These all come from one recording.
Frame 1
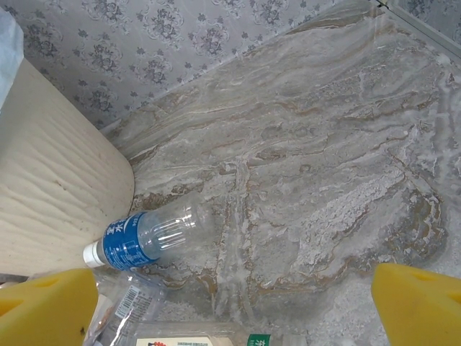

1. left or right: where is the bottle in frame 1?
Left.
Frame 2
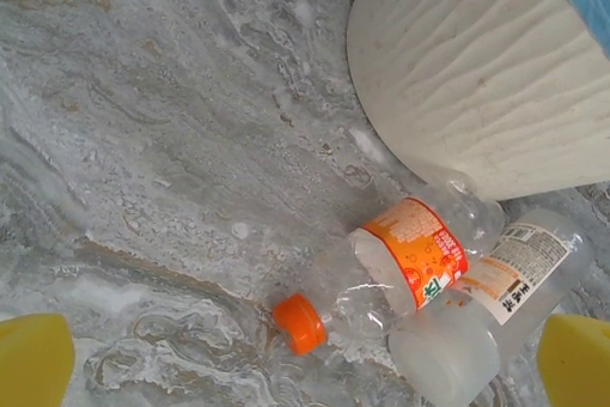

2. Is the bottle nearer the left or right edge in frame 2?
Right.
